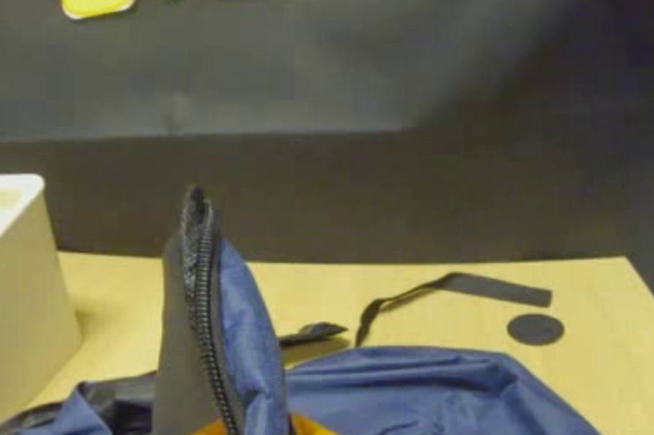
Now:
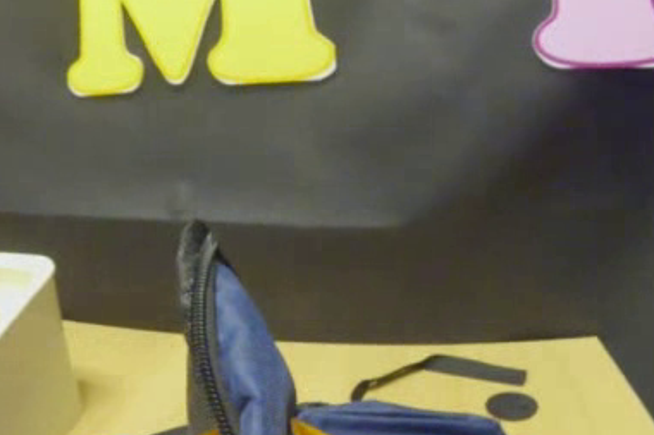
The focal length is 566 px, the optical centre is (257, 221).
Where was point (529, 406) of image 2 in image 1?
[554, 329]
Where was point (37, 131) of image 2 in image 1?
[33, 58]
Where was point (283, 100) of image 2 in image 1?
[279, 5]
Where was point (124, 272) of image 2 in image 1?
[124, 199]
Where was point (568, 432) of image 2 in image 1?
[597, 360]
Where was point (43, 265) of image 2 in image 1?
[33, 183]
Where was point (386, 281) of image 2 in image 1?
[397, 192]
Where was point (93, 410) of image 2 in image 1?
[93, 340]
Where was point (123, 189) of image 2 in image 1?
[121, 110]
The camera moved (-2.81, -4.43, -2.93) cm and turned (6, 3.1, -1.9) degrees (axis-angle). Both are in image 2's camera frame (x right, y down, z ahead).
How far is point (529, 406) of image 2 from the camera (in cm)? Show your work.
Same point in image 1: (554, 329)
Lens distortion: too large to triangulate
Depth ~ 49.3 cm
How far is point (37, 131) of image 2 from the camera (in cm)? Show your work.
Same point in image 1: (33, 58)
Lens distortion: too large to triangulate
Depth ~ 70.5 cm
